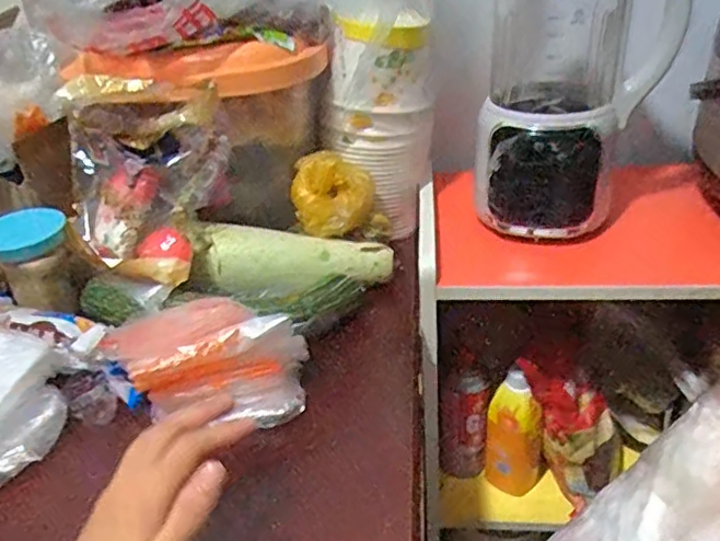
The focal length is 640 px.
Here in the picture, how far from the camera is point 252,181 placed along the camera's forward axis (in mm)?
722

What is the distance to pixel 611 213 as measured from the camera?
2.385 ft

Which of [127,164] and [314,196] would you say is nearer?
[127,164]

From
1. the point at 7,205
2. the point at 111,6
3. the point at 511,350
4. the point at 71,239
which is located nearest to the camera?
the point at 111,6

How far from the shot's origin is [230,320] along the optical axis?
0.536 metres

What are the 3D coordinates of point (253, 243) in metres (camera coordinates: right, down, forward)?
(-0.115, -0.029, 0.692)

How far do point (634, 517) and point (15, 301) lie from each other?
0.615 meters

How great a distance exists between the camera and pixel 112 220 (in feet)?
2.151

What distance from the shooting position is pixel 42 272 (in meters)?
0.649

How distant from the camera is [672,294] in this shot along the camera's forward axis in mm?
644

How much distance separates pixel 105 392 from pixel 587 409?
56.5cm

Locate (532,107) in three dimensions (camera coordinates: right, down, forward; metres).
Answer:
(0.181, -0.171, 0.674)

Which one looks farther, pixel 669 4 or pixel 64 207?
pixel 64 207

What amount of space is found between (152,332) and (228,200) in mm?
221

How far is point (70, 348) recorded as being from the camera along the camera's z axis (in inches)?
22.87

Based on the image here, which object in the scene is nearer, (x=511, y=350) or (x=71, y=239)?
(x=71, y=239)

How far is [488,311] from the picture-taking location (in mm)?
785

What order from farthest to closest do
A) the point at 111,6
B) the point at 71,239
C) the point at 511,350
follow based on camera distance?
the point at 511,350 → the point at 71,239 → the point at 111,6

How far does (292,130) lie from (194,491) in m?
0.455

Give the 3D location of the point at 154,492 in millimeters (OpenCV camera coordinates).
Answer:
(-120, 130, 375)

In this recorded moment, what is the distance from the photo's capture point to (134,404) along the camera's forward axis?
0.575m

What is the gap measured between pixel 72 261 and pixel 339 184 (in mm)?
289

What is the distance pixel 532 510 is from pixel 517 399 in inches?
7.38
